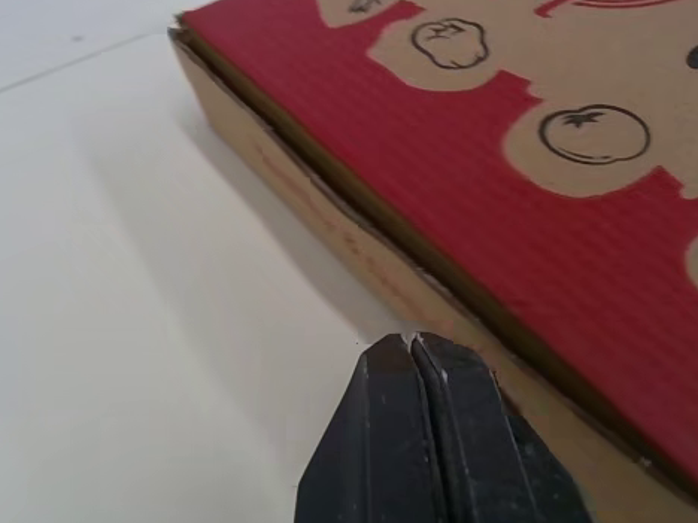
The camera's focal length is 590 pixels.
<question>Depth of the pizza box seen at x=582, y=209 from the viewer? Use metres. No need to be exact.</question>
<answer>Its depth is about 0.11 m.</answer>
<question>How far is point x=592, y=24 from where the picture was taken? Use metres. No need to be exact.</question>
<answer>Maybe 0.16 m.</answer>
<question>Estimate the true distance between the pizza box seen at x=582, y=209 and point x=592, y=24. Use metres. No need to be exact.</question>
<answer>approx 0.07 m</answer>
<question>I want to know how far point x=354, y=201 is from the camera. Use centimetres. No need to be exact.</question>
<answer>13 cm from the camera.</answer>
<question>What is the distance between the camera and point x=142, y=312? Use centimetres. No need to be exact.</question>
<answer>I'd estimate 16 cm.</answer>
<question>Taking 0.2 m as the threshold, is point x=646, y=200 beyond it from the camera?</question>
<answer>nope</answer>
